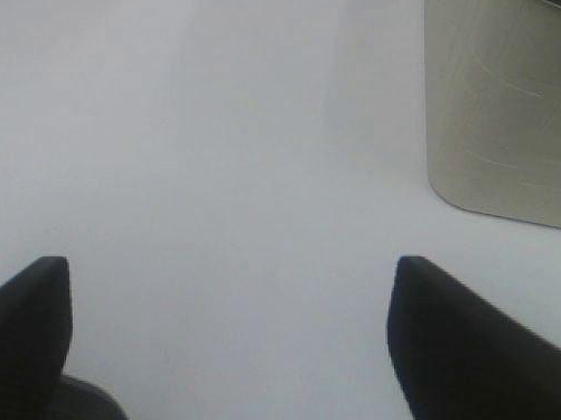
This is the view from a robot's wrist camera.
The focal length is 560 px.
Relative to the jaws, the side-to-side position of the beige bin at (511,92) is 6.7 inches to the right.
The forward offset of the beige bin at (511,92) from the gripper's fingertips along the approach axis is 8.7 inches.
